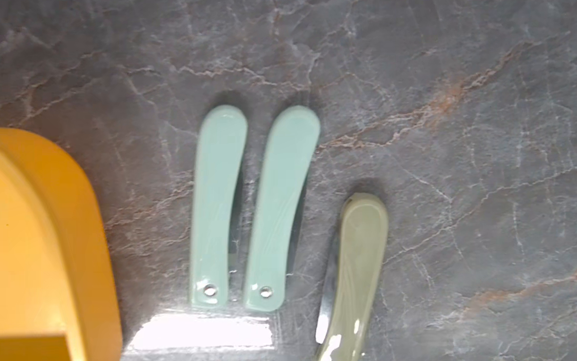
The estimated depth of the spot at pixel column 438, row 197 from the camera is 19 centimeters.
The distance from the spot at pixel column 491, row 243 to the spot at pixel column 334, row 293 is 8 centimeters.
The camera sees the spot at pixel column 491, row 243 at a depth of 20 centimeters.
From where the picture was taken, the spot at pixel column 171, row 123 is about 17 centimeters away.
The spot at pixel column 334, row 293 appears at a camera distance of 19 centimeters.
The distance from the camera to the spot at pixel column 248, row 350 is 20 centimeters.
The camera is separated from the spot at pixel column 177, row 128 by 17 centimeters.
